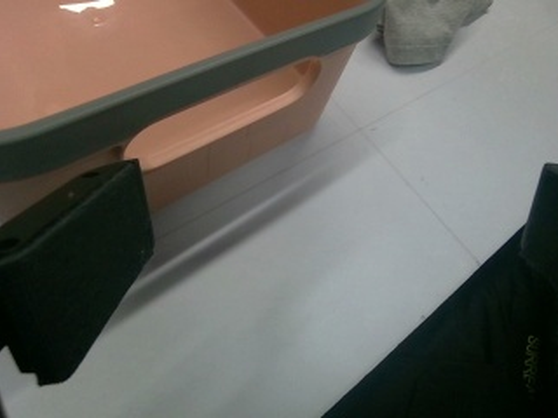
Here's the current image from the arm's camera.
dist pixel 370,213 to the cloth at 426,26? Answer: The vector from pixel 370,213 to the cloth at 426,26 has a length of 148 mm.
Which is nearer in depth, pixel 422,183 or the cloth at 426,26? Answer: The nearer to the camera, of pixel 422,183 and the cloth at 426,26, is pixel 422,183.
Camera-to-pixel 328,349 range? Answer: From the lens, pixel 328,349 is about 170 mm away.
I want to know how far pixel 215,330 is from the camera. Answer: The depth of pixel 215,330 is 167 mm.
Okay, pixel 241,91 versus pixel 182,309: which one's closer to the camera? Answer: Of pixel 241,91 and pixel 182,309, the shallower in depth is pixel 182,309.
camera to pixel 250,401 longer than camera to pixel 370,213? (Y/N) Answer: N.
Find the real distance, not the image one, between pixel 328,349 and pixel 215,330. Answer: In the real scene, pixel 328,349 and pixel 215,330 are separated by 51 mm, point to point.
